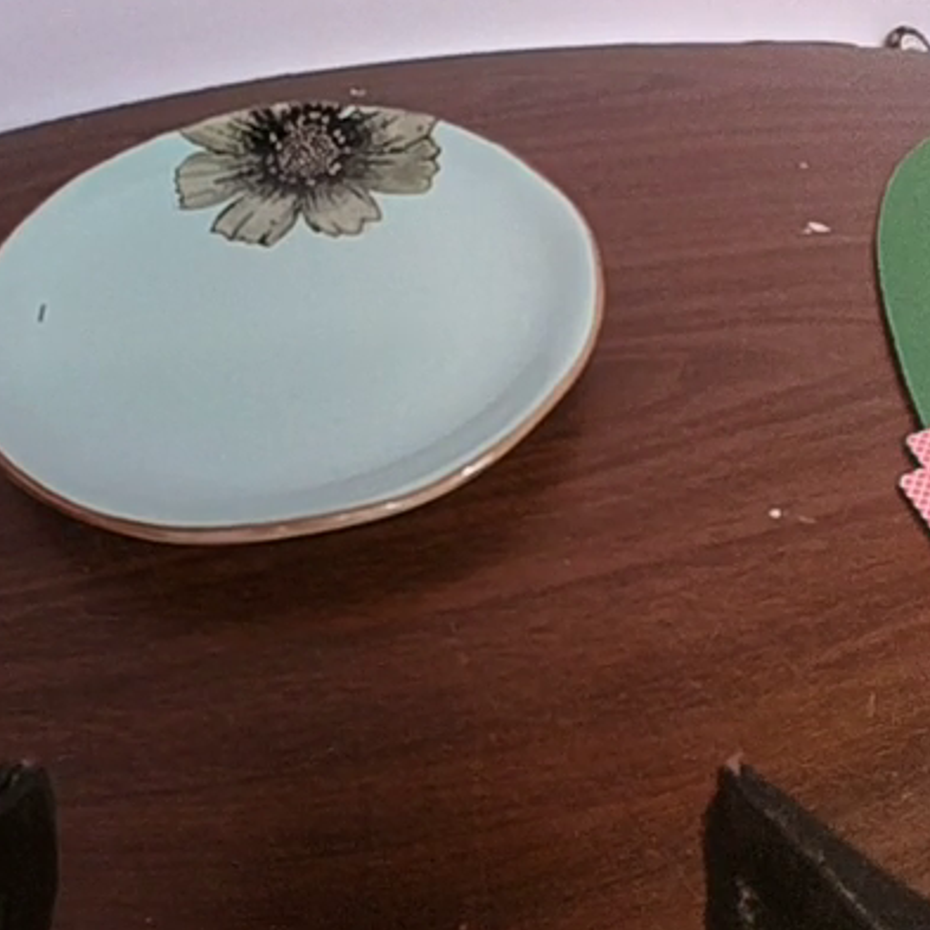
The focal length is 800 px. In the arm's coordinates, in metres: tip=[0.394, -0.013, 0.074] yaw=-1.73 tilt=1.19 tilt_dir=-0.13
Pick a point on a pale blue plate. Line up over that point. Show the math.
Pale blue plate: at (285, 320)
Where the gripper would land: (396, 893)
Offset right in the picture ≈ -0.031 m
Offset up in the picture ≈ 0.161 m
Picture right, in the arm's axes = (cos(yaw), sin(yaw)) = (cos(-1.73), sin(-1.73)) = (-0.159, -0.987)
Picture up, in the arm's axes = (-sin(yaw), cos(yaw)) = (0.987, -0.159)
Move = offset right * picture right + offset up * picture up = -0.031 * (-0.159, -0.987) + 0.161 * (0.987, -0.159) = (0.164, 0.005) m
New position = tip + move = (0.394, -0.013) + (0.164, 0.005) = (0.558, -0.008) m
Distance to move = sqrt(0.164^2 + 0.005^2) = 0.164 m
Lined up to begin with (within 0.02 m)? 0.164 >= 0.02, so no
